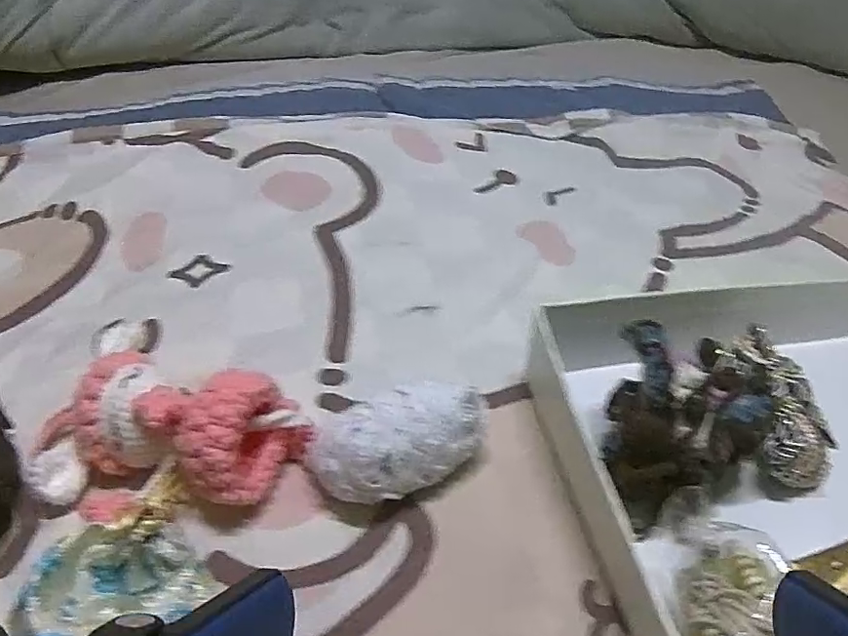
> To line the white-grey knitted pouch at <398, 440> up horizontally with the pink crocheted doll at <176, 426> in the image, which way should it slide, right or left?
left
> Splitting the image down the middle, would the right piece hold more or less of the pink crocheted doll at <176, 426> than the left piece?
less
